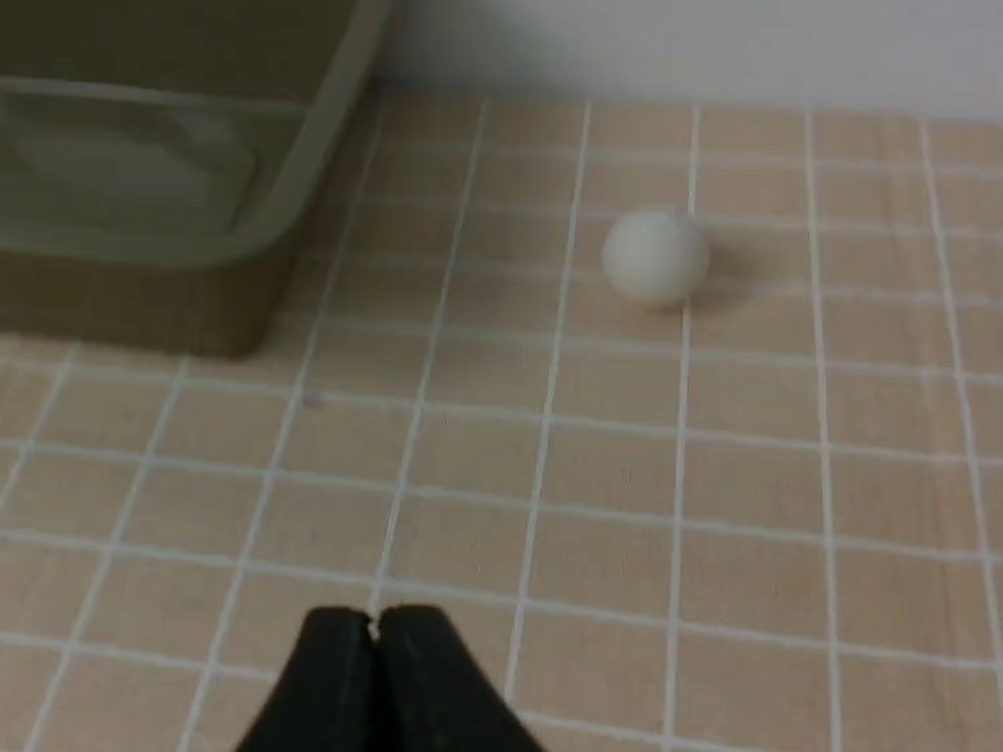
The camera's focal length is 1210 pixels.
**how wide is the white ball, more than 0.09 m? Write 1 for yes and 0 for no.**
0

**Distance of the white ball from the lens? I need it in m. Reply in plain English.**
The camera is separated from the white ball by 0.457 m.

